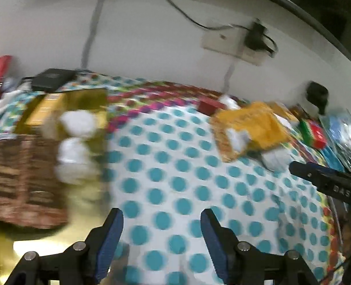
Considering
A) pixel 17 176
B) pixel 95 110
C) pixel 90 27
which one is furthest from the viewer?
pixel 90 27

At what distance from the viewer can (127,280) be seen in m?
0.136

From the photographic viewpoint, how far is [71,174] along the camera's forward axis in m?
0.182

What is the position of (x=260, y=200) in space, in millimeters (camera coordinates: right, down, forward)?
(136, 86, 245)

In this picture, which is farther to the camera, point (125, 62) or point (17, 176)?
point (125, 62)

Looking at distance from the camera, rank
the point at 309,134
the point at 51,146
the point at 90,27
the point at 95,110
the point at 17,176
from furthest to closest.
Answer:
the point at 309,134 > the point at 90,27 > the point at 95,110 > the point at 51,146 > the point at 17,176

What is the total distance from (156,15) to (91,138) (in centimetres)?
32.7

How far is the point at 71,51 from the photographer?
38.4cm

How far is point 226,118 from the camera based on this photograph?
1.066ft

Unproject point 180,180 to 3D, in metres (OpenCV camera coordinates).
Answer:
(0.008, 0.053, 0.246)

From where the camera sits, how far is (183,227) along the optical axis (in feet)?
0.642

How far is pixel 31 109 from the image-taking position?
232 mm

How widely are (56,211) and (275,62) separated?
0.579 m

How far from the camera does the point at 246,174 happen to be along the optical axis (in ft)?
0.916

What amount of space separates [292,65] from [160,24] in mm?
385

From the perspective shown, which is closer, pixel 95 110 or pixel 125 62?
pixel 95 110

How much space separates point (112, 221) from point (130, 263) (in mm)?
99

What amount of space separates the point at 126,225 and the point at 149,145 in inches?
5.29

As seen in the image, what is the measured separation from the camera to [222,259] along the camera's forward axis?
0.228 feet

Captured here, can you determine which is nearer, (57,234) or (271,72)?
(57,234)

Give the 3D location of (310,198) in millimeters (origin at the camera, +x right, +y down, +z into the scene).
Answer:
(277, 101, 268)

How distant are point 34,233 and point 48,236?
2.0cm

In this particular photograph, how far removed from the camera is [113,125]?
0.300 meters
